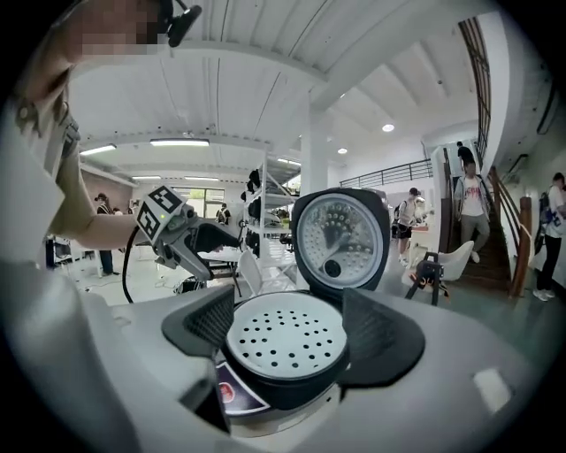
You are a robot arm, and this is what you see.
**Question:** distance camera the spot at pixel (281, 151)
In metres, please. Just the number.
**Answer:** 2.64

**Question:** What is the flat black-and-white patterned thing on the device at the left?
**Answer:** A square visual marker

**Question:** How much more distant than the spot at pixel (269, 225) is the spot at pixel (231, 167)? In metres, please. Just the number.
**Answer:** 2.14

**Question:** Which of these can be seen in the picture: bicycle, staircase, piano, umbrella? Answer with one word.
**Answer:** Staircase

**Question:** Estimate the distance from the camera to the lid near (341, 234). In metres, please. Just the number.
**Answer:** 0.29

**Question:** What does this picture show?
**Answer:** A wide-angle view from a gripper holding an open, round, dark-cased object on a table, in a bright white workshop with several people around and a staircase on the right.

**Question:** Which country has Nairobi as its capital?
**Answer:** Nairobi is the capital of Kenya.

